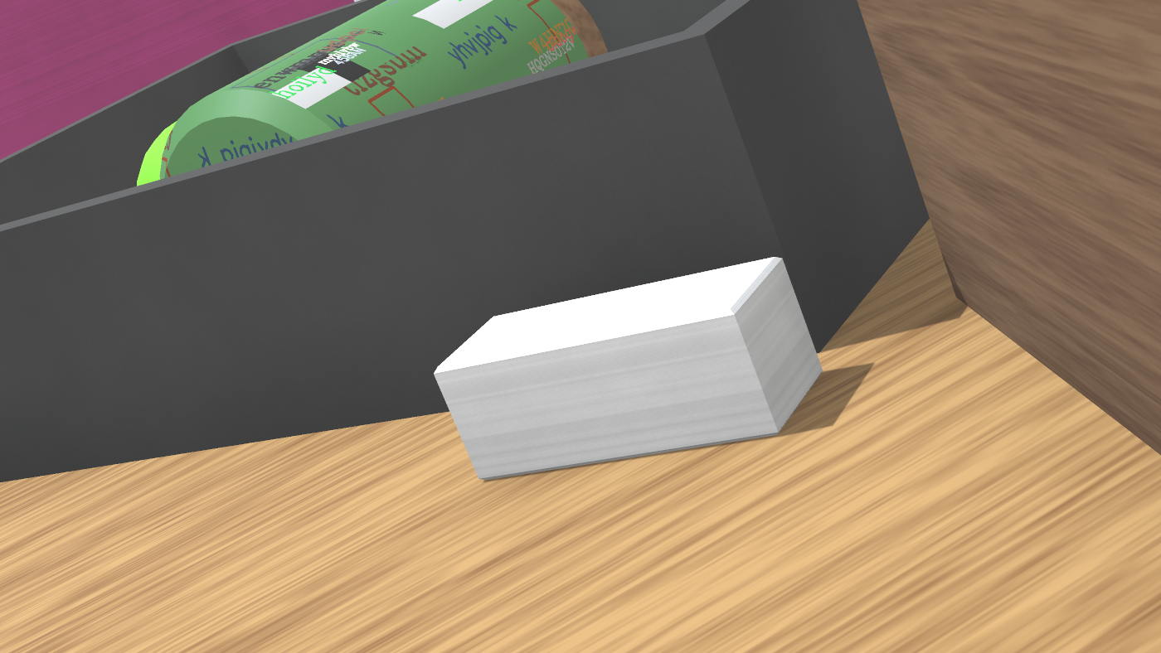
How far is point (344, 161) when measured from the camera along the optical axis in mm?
442

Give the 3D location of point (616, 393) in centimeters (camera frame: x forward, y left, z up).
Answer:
(37.9, -0.7, -1.4)

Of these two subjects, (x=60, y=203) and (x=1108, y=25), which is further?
(x=60, y=203)

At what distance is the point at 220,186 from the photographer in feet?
1.525

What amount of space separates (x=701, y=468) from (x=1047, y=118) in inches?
4.38

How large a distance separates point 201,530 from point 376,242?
0.083 metres

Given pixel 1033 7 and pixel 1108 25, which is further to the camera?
pixel 1033 7

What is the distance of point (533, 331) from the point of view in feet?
1.296

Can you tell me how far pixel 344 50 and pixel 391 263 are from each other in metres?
0.121

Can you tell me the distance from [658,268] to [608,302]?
2.3 cm

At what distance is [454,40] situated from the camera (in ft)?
1.863

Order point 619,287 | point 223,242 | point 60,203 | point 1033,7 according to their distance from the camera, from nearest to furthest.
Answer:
point 1033,7 → point 619,287 → point 223,242 → point 60,203

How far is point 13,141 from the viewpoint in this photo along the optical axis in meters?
2.054

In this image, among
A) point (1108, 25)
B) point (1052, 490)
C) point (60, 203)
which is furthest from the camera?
point (60, 203)

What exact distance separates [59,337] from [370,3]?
0.302 meters

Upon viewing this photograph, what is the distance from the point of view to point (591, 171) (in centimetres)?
40.9

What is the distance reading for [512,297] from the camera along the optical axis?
17.16 inches

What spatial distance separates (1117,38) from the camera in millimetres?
244

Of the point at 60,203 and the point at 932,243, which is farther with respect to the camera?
the point at 60,203

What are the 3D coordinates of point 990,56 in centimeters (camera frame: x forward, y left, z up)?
(30.4, -6.8, 4.5)

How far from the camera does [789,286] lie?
38.2 centimetres

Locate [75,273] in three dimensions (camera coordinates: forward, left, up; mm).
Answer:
(505, 140, 15)

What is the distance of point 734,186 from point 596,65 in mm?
40
